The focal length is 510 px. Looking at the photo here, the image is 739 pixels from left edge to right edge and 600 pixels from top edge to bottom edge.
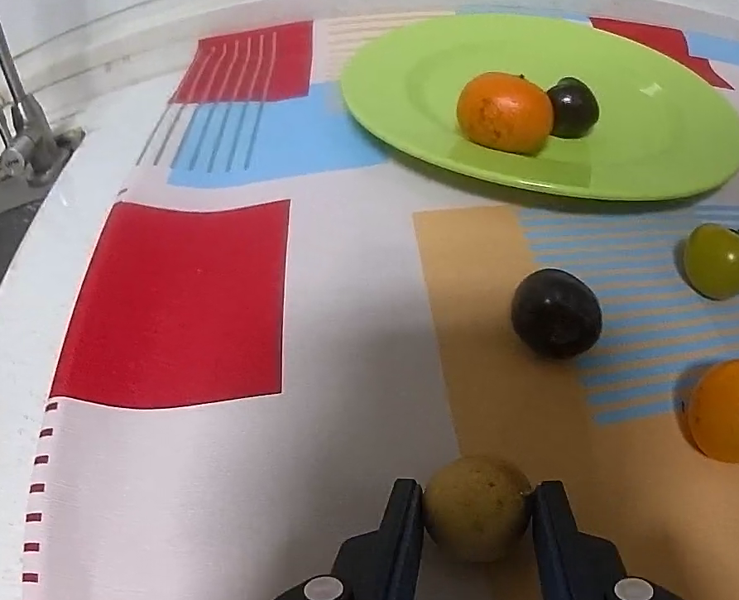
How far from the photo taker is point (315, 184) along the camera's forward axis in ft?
0.721

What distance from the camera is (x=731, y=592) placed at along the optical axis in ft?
0.304

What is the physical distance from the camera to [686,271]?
15.8cm

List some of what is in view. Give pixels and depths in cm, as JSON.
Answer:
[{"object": "dark plum", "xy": [573, 108], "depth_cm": 21.0}, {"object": "green plate", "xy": [649, 152], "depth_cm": 21.3}, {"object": "yellowish-brown fruit", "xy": [477, 506], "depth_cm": 10.1}, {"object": "patterned mat", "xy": [178, 301], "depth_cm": 17.8}]

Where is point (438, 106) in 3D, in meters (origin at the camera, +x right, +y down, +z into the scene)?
(0.031, -0.099, 0.245)

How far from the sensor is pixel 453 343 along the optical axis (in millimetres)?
157

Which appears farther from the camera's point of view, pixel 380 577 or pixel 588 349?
pixel 588 349

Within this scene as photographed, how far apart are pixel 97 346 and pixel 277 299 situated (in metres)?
0.068

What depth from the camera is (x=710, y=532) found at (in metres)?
0.105

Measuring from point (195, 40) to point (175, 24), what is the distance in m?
0.023

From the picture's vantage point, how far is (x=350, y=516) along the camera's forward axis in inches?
4.89

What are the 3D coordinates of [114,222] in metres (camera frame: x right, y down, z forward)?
(-0.111, -0.036, 0.198)

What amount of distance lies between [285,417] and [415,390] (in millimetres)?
39

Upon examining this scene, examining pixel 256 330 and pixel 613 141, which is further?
pixel 613 141

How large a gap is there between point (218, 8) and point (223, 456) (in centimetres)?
32.4

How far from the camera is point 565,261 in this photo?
17.6cm

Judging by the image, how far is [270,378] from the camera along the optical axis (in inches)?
6.12

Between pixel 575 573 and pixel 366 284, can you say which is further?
pixel 366 284
